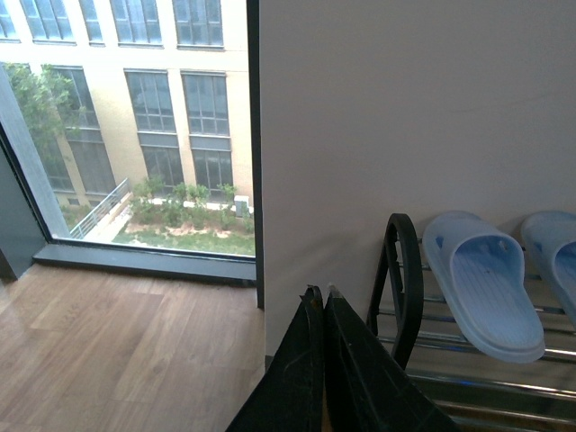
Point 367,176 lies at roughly 49 cm from the camera.
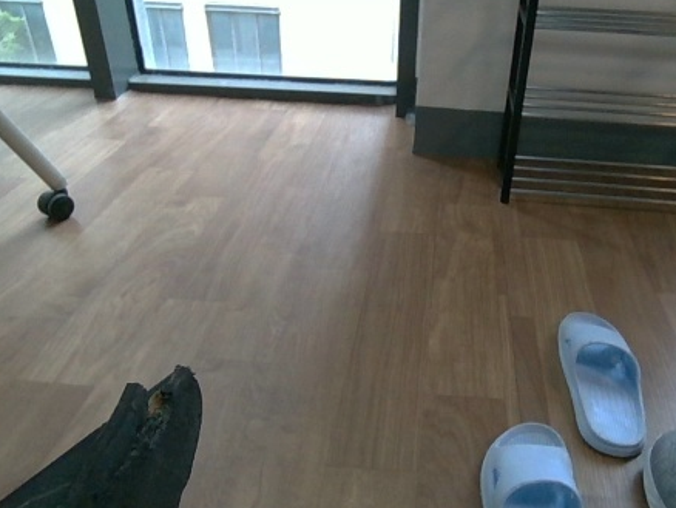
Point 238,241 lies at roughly 114 cm from the camera.
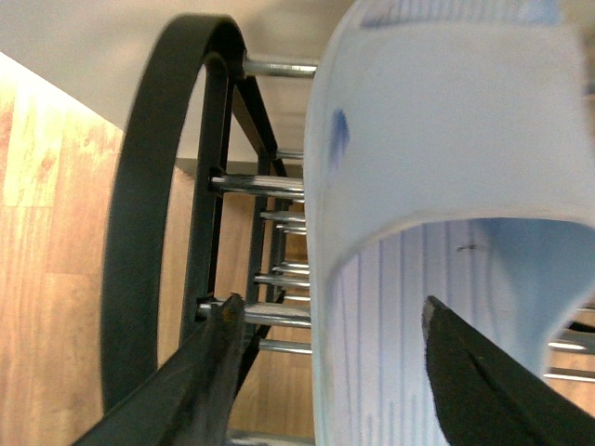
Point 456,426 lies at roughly 8 cm from the camera.
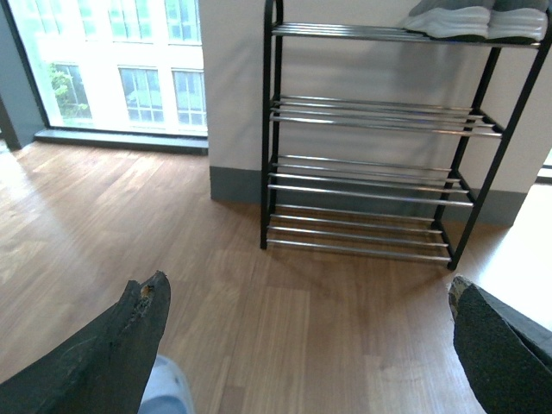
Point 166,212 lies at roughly 108 cm from the camera.
